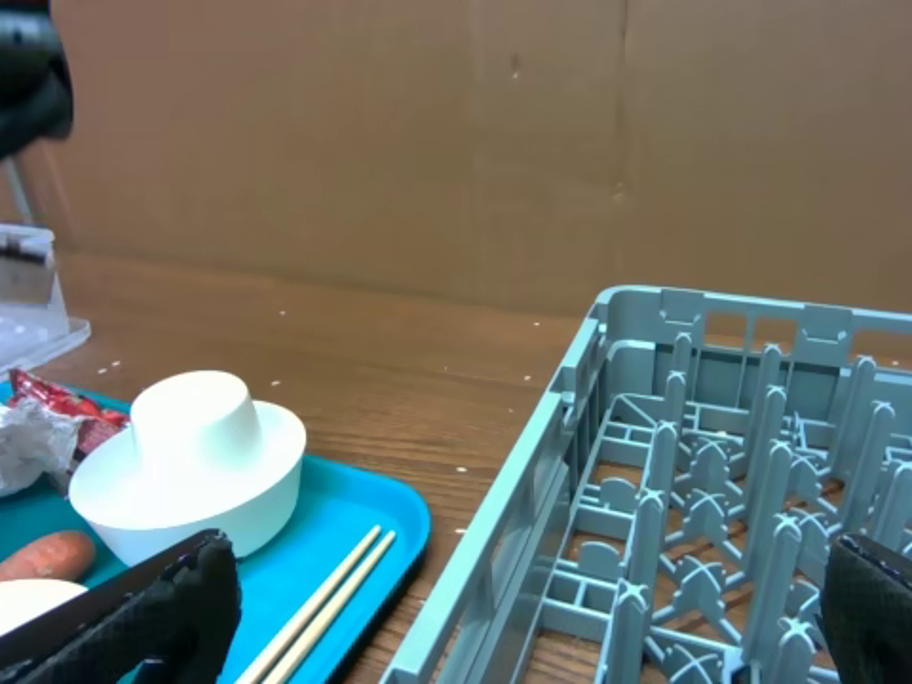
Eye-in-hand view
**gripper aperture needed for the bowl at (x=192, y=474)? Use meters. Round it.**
0.09 m

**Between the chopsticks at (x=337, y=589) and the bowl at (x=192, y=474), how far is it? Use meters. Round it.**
0.10 m

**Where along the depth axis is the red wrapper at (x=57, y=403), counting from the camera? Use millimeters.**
422 mm

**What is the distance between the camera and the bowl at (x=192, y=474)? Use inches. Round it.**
13 in

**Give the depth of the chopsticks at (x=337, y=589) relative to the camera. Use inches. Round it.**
13 in

